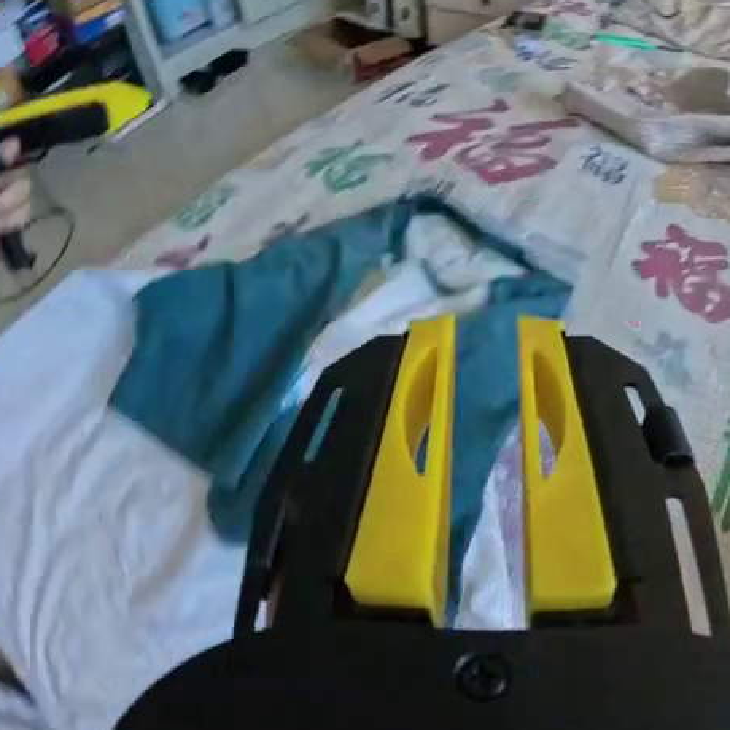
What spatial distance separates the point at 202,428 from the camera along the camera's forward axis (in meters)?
0.331

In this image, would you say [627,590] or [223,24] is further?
[223,24]

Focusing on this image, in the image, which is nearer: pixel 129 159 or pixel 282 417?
pixel 282 417

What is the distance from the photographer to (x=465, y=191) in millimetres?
414

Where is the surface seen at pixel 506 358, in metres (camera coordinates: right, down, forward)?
(0.101, -0.004, 0.310)

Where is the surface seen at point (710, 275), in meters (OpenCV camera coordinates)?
(0.316, -0.081, 0.323)

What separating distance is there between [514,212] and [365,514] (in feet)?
1.271

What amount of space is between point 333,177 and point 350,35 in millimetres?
1264

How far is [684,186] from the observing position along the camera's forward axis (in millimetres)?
385

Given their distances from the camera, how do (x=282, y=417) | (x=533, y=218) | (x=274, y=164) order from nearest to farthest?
(x=282, y=417) < (x=533, y=218) < (x=274, y=164)

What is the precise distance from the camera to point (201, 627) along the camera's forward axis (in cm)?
26.4

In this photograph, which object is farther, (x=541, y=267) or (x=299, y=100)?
(x=299, y=100)

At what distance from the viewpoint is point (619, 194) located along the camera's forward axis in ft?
1.277

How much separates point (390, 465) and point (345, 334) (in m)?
0.262

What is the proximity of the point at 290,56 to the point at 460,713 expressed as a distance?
1960 millimetres

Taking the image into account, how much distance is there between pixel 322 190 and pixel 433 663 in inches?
18.41

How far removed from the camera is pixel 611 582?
0.054 metres

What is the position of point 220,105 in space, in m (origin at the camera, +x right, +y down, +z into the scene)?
(-0.554, -0.875, 1.404)

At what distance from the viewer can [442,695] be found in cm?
4.5

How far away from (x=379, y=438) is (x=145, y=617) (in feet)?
0.954

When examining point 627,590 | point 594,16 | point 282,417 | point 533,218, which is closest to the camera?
point 627,590

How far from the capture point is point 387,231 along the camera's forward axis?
0.384m

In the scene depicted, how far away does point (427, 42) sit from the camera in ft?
4.257
